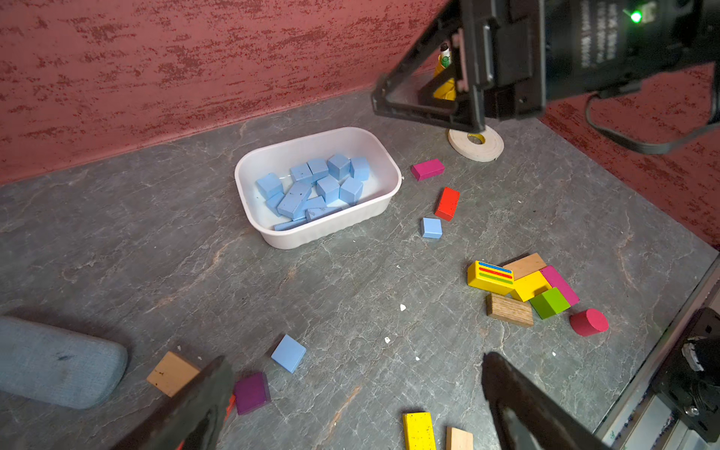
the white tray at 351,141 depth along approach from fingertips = 427 millimeters.
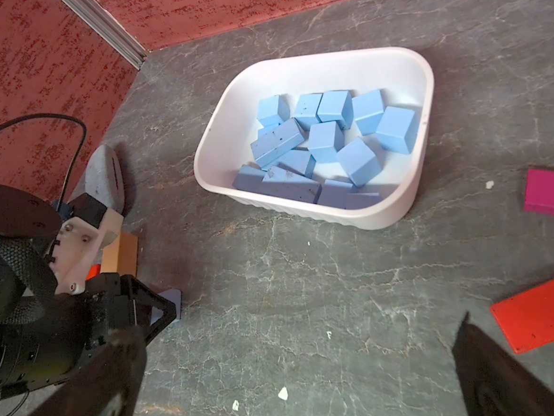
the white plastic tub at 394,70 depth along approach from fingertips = 263 millimeters.
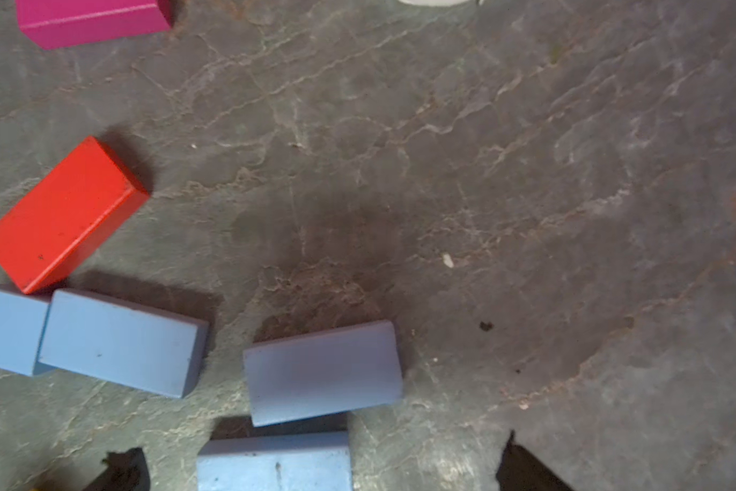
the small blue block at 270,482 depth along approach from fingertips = 27 millimeters.
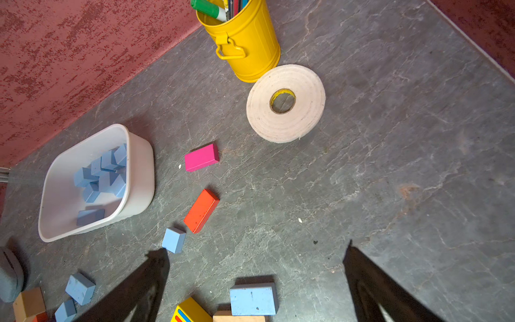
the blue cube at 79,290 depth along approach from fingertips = 135 millimeters.
